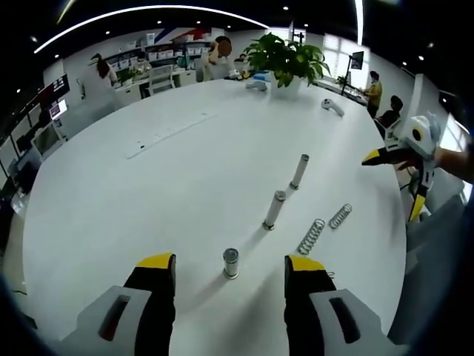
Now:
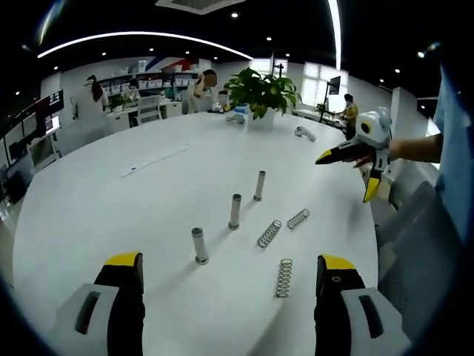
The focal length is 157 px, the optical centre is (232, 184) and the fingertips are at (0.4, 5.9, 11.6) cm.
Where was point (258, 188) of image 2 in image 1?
[298, 174]
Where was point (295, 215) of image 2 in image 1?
[337, 212]
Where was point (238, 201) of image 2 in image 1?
[281, 201]
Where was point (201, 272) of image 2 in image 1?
[231, 287]
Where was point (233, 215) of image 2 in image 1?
[271, 214]
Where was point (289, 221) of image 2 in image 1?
[332, 220]
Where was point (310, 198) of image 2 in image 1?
[350, 188]
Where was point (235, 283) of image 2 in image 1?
[271, 301]
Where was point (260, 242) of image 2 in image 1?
[301, 248]
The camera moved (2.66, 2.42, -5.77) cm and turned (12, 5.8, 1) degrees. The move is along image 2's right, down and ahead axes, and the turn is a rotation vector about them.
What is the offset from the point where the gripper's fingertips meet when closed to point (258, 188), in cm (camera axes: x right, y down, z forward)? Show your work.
Match in image 1: (298, 174)
Lens distortion: too large to triangulate
Estimated depth ≈ 27.8 cm
Right of the camera = (x - centre x) · depth / focal length = (258 - 232) · 27.8 / 157 = 4.6 cm
Down from the camera = (y - centre y) · depth / focal length = (188 - 184) · 27.8 / 157 = 0.7 cm
Offset = (right, down, depth) - fingertips = (4.6, 0.7, 27.8) - (0.4, 5.9, 11.6) = (4.2, -5.2, 16.2) cm
Would the fingertips close on that exact spot? no
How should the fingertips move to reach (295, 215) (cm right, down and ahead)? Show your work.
Match in image 1: (337, 212)
Lens distortion: significant, but it mostly cancels in the depth
Corrected for the turn = (337, 212) rotated by (-12, -5.8, -1) degrees = (321, 243)
Parallax in y = 243 - 215 = 28 px
Pixels from centre = 243 - 184 = 59 px
Depth = (focal length · move down - pixels from centre · move ahead) / parallax = (157 · 2.42 - 59 · (-5.77)) / 28 = (379.94 - (-340.43)) / 28 = 720.37 / 28 = 25.7 cm
Right of the camera ≈ 11.0 cm
Down from the camera ≈ 5.4 cm
Offset = (right, down, depth) - fingertips = (11.0, 5.4, 25.7) - (0.4, 5.9, 11.6) = (10.6, -0.5, 14.1) cm
Would the fingertips close on that exact spot? no
